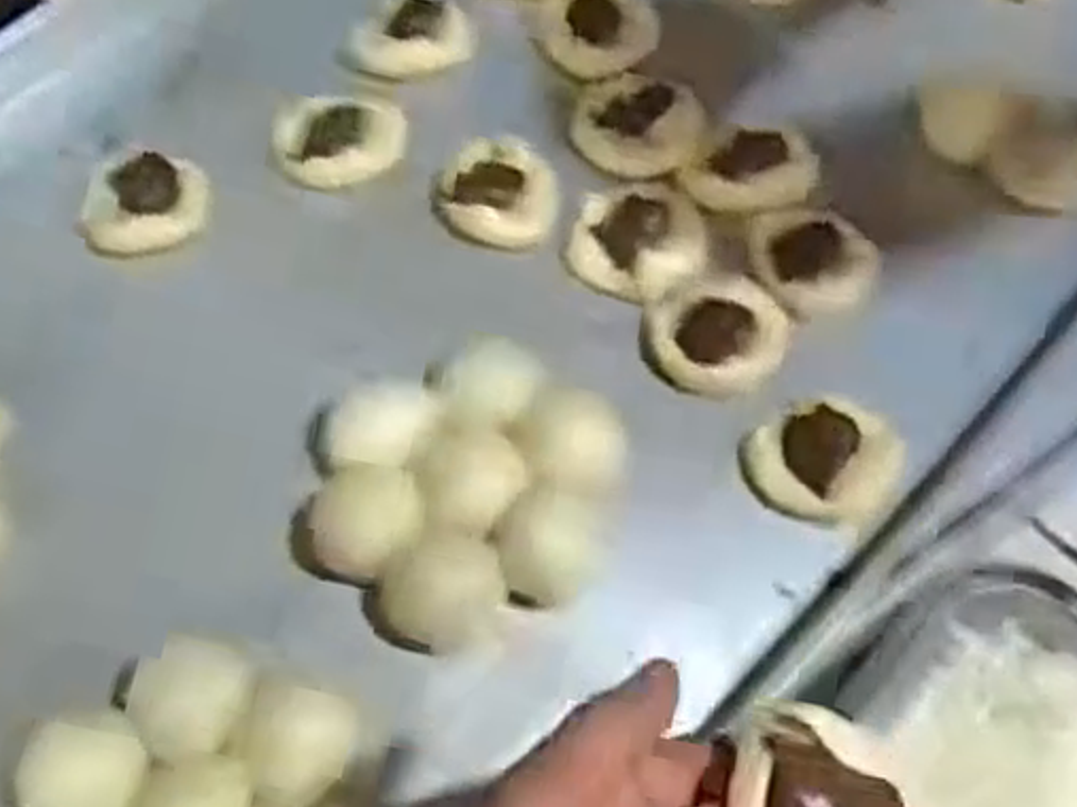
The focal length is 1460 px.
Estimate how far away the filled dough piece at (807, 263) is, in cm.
60.2
